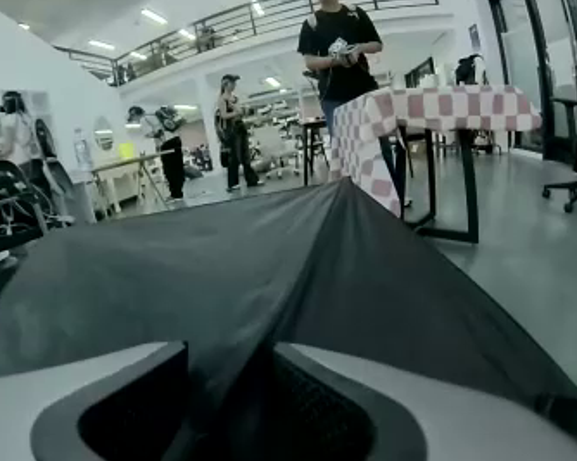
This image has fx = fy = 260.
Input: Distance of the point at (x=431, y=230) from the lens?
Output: 1.41 meters
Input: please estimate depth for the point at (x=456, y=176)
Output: 2.72 meters
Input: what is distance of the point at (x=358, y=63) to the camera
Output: 1.64 meters
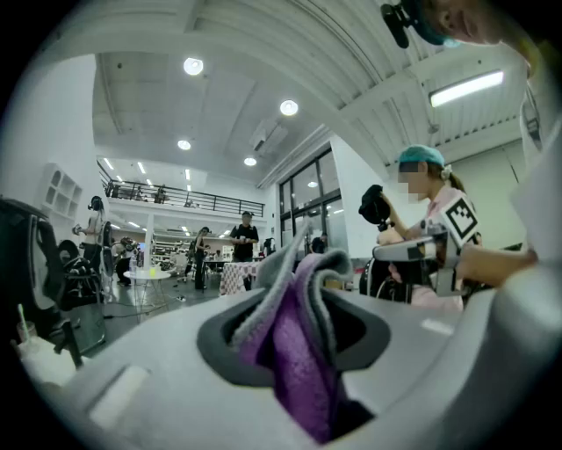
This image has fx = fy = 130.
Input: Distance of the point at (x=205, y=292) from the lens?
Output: 2.55 meters
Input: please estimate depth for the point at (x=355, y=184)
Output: 3.21 meters
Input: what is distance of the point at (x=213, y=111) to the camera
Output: 3.68 meters
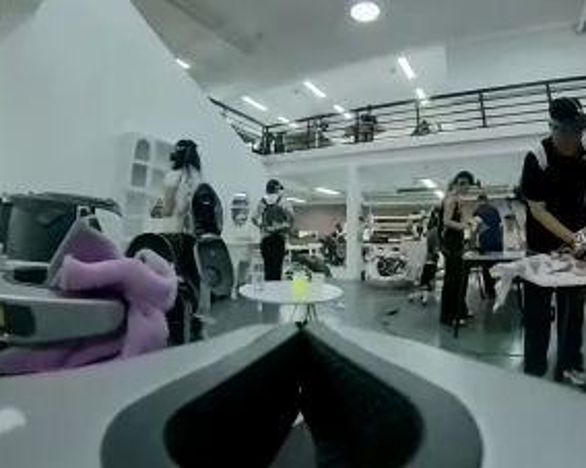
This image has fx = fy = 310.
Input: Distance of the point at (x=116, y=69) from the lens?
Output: 2.92 meters
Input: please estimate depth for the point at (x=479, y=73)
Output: 5.00 meters
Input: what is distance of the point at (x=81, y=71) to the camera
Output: 2.56 meters
